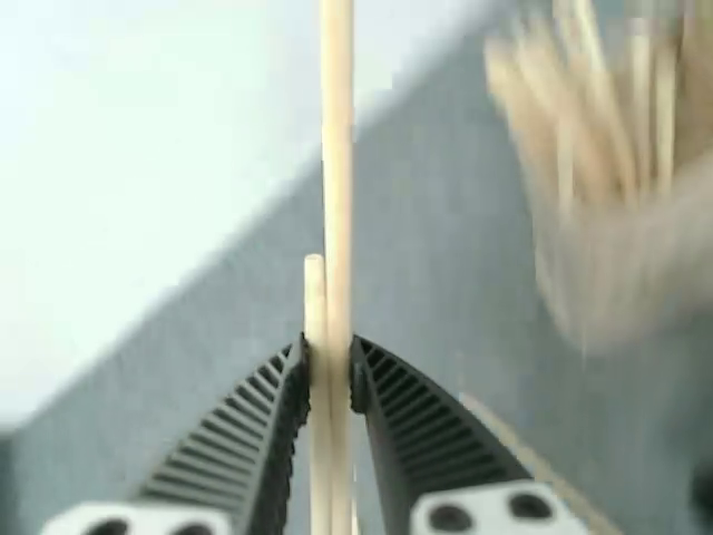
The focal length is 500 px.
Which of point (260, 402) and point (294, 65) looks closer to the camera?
point (260, 402)

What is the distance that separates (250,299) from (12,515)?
0.29 metres

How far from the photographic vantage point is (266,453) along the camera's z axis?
8.7 centimetres

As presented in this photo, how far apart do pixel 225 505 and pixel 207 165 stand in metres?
0.41

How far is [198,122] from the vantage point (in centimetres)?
42.1

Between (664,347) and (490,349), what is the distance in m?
0.10

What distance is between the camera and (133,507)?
0.242 ft

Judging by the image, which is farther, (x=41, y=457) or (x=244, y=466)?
(x=41, y=457)

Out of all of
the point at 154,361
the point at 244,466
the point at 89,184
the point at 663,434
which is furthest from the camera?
the point at 154,361

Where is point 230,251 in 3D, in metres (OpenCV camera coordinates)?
(-0.116, -0.015, 0.469)

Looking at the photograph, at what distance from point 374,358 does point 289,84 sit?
0.38 meters

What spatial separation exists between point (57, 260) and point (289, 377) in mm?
403

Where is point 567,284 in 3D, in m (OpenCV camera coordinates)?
(0.140, 0.011, 0.330)

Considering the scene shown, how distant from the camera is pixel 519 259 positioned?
1.180 ft

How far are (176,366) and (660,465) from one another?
0.37 metres

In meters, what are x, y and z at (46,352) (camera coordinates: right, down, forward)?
(-0.300, 0.083, 0.492)

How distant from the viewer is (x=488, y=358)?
13.58 inches

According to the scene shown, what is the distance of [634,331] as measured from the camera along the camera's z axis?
0.32m

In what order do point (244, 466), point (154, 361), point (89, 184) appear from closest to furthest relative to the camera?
point (244, 466), point (89, 184), point (154, 361)

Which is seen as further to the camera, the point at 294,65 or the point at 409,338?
the point at 294,65

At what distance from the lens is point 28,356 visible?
0.48 meters

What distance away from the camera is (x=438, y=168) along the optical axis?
1.350ft

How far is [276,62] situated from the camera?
425mm
